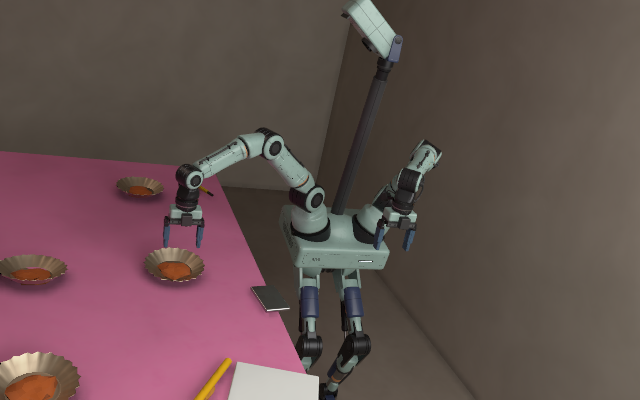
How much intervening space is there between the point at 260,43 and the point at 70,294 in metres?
3.047

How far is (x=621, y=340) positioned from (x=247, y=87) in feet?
10.358

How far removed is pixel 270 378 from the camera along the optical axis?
1535mm

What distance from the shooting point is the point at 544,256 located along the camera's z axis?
2.506 meters

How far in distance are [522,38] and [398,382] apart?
1691 millimetres

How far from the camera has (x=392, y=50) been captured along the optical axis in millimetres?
2014

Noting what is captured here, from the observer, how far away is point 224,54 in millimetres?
4348

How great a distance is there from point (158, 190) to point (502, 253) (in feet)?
5.074

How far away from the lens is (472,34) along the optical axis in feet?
10.103

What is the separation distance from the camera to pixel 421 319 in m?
3.358

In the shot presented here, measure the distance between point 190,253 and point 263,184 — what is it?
287.7 cm

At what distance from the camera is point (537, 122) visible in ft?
8.515

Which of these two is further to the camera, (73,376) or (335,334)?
(335,334)

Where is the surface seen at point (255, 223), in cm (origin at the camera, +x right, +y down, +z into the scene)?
(-45.1, 16.4, 422.5)

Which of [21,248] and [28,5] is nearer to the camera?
[21,248]

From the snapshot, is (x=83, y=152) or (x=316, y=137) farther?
(x=316, y=137)

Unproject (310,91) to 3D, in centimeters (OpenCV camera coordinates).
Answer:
(-7.3, -83.9, 466.9)

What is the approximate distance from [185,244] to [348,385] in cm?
112.5

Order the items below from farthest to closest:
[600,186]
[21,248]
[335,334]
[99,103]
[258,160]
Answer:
[258,160] > [99,103] > [335,334] > [600,186] > [21,248]

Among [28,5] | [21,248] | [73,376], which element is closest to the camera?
[73,376]

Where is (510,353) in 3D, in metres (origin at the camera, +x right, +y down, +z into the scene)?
(0.840, 0.677, 2.662)

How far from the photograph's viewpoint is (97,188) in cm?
241.7

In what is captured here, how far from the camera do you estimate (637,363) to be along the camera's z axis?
2.064 m
